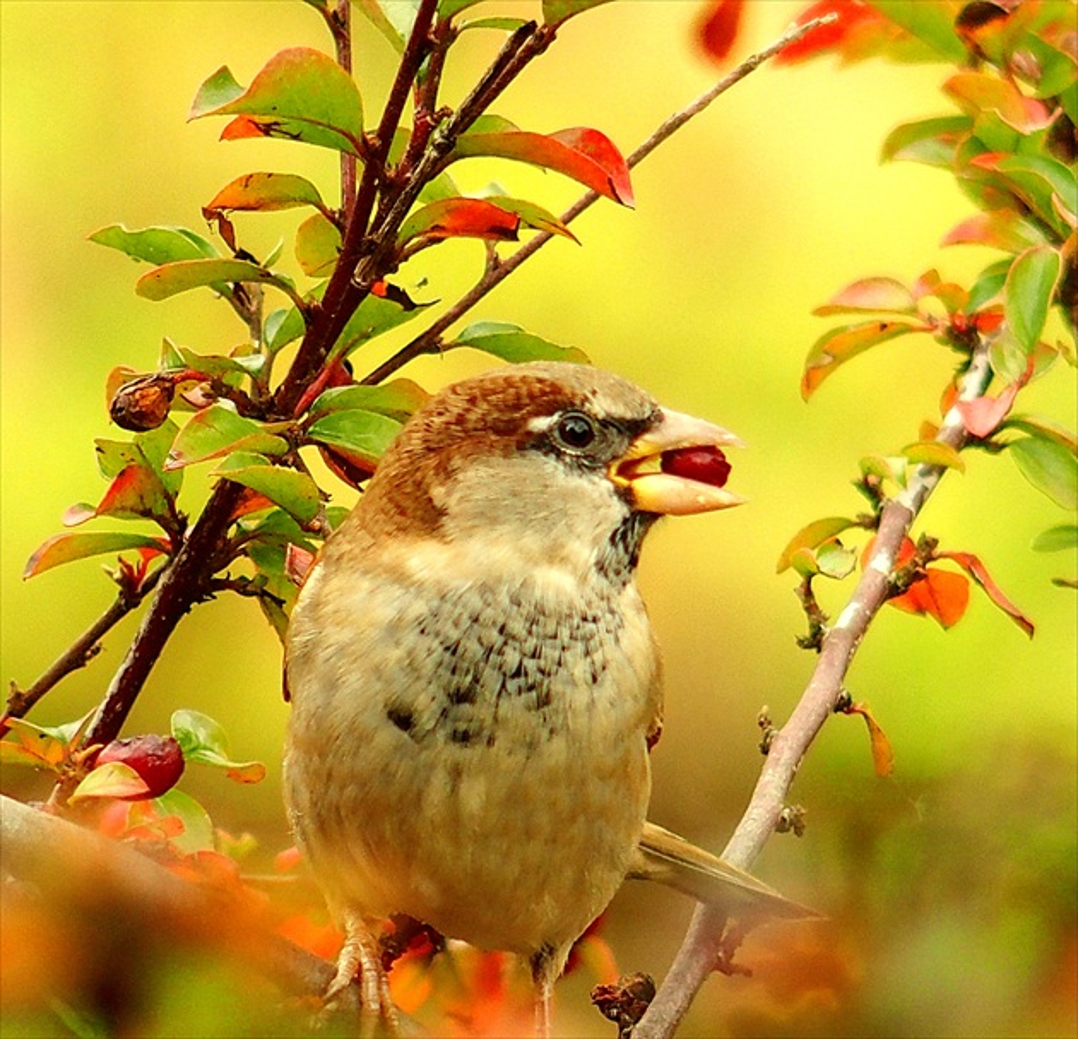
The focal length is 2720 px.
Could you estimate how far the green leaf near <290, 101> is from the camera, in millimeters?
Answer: 294 mm.
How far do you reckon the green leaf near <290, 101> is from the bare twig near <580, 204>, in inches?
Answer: 1.9 in
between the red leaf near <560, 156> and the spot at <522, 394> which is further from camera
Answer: That's the spot at <522, 394>.
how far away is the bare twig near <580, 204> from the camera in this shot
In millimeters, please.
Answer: 328 mm from the camera.
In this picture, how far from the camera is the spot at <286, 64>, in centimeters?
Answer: Roughly 29.2 cm.
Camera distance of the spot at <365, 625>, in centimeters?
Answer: Estimated at 35.1 cm.
